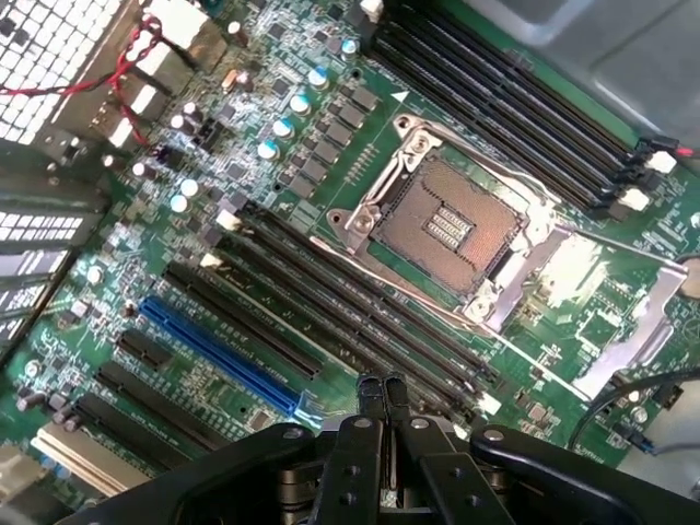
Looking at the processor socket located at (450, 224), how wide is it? Approximately 5.8 cm
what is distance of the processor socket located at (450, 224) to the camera Approximately 21.0 cm
